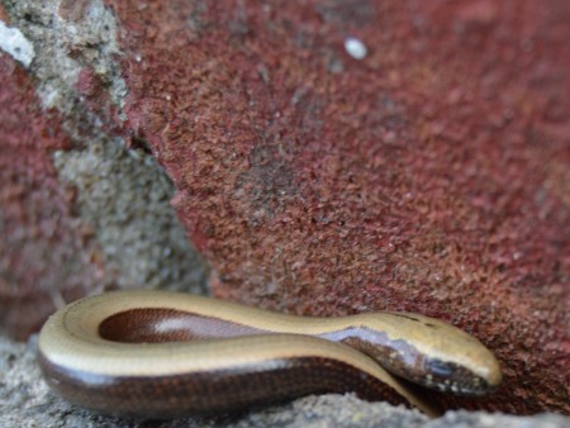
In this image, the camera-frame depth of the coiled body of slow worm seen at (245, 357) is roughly 7.7 cm.
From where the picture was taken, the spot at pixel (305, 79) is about 7.3 cm away.
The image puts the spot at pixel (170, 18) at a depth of 7.5 cm.
